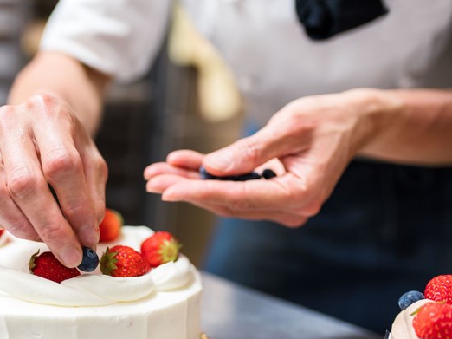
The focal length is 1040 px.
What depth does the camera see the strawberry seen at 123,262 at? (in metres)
It's about 0.694 m away.
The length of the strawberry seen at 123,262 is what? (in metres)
It comes to about 0.032 m.
